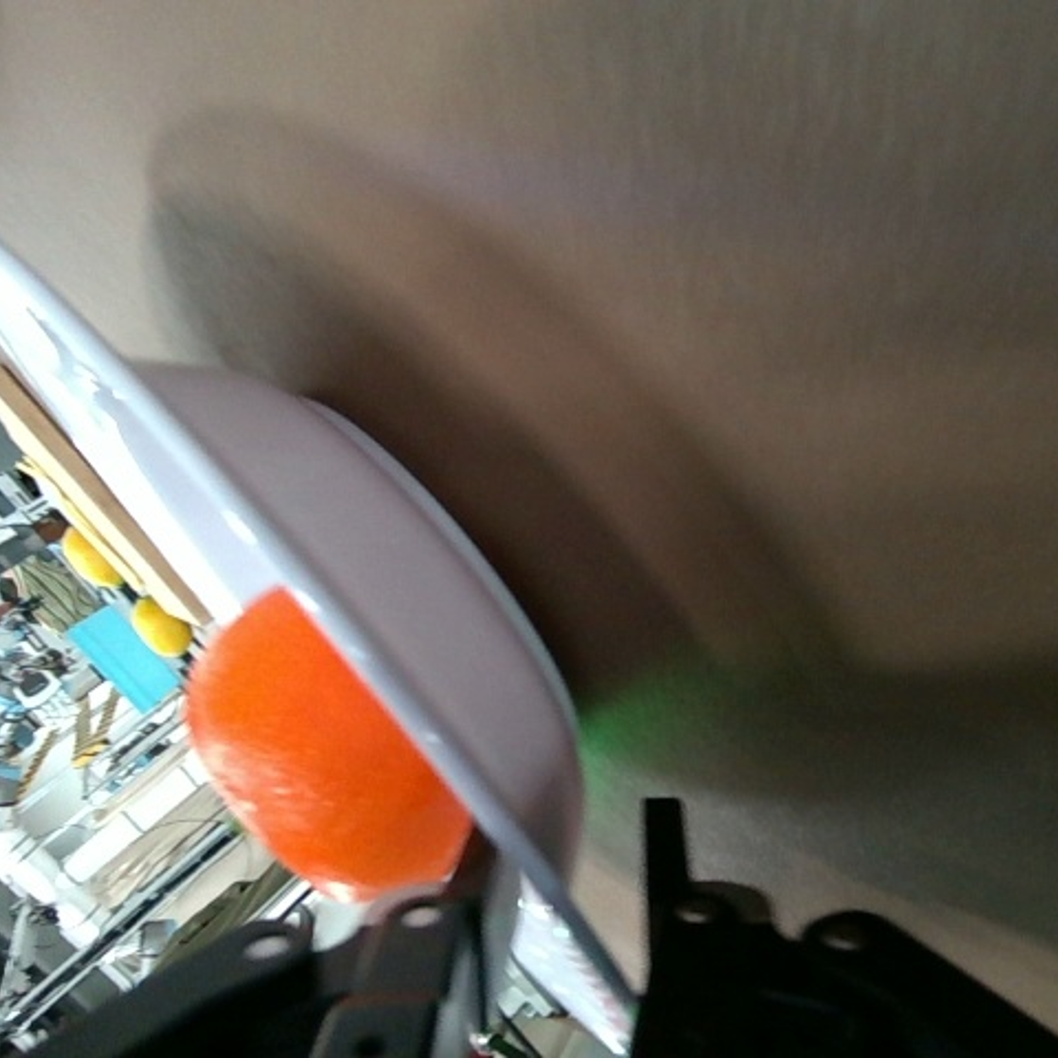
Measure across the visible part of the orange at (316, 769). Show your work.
Real size ≈ 5.5 cm
Opposite edges: (212, 644), (411, 883)
Apparent size = √((411 − 212)² + (883 − 644)²) = 311 px
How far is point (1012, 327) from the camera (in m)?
0.064
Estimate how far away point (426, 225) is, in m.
0.111
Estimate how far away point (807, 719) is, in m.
0.122
